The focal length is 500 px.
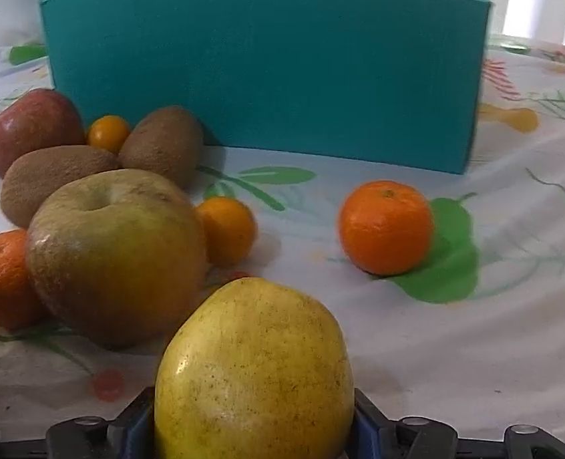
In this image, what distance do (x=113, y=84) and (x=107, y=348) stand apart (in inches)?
7.64

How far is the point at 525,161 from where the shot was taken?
312mm

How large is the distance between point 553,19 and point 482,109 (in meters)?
0.29

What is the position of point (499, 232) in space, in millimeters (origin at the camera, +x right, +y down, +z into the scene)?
(116, -1, 248)

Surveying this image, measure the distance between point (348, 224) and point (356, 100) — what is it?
102 mm

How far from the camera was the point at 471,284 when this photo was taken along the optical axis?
0.707 feet

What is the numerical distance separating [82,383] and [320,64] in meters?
0.21

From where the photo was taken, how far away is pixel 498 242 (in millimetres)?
241

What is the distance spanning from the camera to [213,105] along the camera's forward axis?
30.4 centimetres

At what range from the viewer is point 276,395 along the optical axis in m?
0.10

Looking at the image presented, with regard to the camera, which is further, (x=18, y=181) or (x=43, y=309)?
(x=18, y=181)

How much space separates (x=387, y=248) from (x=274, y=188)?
0.305 feet

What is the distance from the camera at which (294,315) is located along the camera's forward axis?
11.2 cm

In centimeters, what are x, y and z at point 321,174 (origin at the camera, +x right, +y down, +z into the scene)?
(2.3, -3.3, 29.3)

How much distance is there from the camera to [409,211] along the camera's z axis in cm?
20.5

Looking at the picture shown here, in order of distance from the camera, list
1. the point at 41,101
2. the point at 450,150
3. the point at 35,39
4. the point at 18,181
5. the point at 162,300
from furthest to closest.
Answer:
the point at 35,39 → the point at 450,150 → the point at 41,101 → the point at 18,181 → the point at 162,300

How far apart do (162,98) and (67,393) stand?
20.2 centimetres

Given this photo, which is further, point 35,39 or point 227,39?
point 35,39

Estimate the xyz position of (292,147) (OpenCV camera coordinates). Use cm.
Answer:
(0.7, -5.2, 31.1)

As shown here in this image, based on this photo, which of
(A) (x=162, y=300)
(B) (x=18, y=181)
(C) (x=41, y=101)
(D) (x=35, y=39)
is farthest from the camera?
(D) (x=35, y=39)

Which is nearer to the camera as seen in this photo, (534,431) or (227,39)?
(534,431)

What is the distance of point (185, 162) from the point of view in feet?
0.86

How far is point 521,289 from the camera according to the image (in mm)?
213
